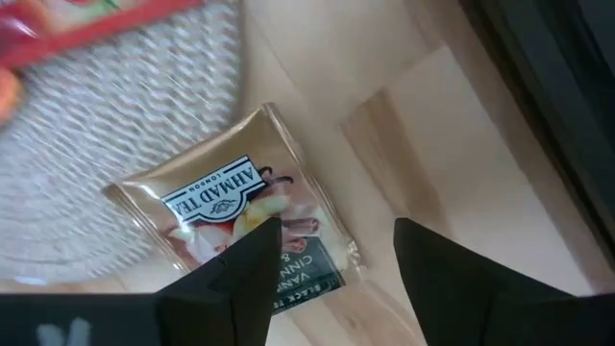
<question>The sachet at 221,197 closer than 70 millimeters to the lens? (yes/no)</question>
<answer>No.</answer>
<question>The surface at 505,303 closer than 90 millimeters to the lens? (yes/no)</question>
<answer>Yes.</answer>
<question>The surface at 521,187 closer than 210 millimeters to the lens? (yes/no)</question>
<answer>Yes.</answer>
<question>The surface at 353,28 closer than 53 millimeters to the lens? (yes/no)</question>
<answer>No.</answer>
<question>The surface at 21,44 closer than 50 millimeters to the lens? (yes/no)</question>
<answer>No.</answer>
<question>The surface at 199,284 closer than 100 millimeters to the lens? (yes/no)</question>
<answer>Yes.</answer>
